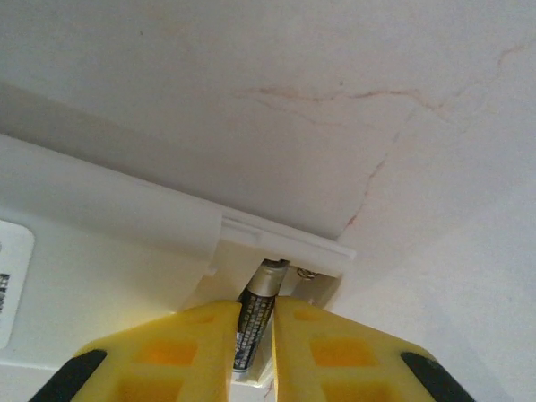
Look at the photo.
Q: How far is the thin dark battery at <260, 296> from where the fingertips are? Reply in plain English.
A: Roughly 1.2 centimetres.
